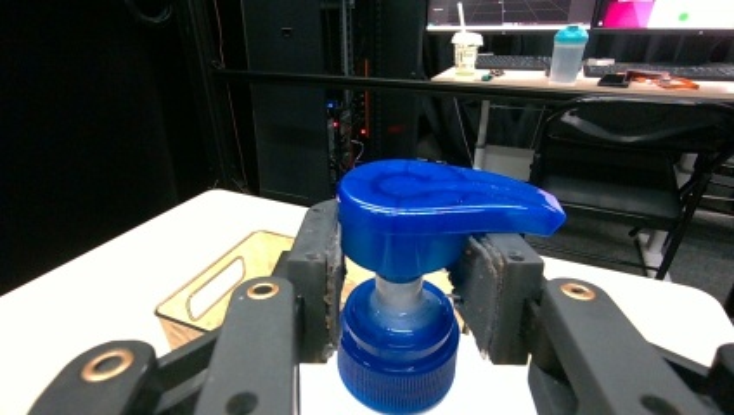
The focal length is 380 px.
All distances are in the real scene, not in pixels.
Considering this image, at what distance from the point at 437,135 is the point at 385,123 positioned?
300 millimetres

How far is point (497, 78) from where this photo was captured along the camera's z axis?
1.213 meters

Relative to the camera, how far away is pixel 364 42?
2033mm

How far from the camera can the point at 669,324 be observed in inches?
16.06

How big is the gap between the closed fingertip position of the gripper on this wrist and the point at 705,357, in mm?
438

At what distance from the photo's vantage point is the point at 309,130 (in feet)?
5.610

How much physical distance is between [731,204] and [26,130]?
9.044 ft

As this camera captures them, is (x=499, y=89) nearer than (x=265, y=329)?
No

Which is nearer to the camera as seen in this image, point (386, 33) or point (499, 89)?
point (499, 89)

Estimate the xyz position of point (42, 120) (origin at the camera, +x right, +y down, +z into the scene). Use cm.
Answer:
(-93.8, -25.2, 108.1)

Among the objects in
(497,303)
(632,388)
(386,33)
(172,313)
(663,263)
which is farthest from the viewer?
(386,33)

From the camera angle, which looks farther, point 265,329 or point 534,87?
point 534,87

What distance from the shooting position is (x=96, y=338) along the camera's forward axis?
407 mm

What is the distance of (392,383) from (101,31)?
151.0cm

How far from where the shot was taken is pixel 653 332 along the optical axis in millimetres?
397

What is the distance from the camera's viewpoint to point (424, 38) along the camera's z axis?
1.574 metres

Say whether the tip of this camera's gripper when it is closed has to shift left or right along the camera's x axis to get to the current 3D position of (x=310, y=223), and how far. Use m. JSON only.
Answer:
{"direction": "left", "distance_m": 0.022}

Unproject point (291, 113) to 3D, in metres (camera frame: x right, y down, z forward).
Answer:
(-0.334, -0.421, 1.684)

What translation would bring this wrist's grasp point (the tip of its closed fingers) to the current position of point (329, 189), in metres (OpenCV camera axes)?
(-0.187, -0.093, 1.732)

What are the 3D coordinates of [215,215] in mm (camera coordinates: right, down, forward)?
(-264, 14, 657)

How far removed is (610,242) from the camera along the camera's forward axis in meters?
1.690

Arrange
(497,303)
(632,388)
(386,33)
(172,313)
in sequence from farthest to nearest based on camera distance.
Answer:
(386,33)
(172,313)
(497,303)
(632,388)

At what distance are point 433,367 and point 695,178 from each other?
52.75 inches

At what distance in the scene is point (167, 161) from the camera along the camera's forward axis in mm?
1558

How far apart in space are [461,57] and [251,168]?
102.2 cm

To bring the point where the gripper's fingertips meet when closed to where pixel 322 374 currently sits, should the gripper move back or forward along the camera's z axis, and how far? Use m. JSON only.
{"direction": "forward", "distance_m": 0.245}

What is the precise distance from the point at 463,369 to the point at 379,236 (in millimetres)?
328
